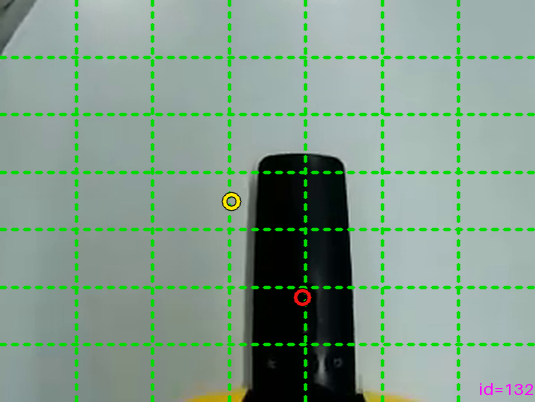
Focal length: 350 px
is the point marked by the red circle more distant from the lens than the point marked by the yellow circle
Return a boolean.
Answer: False
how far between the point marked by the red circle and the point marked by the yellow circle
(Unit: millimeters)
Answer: approx 57 mm
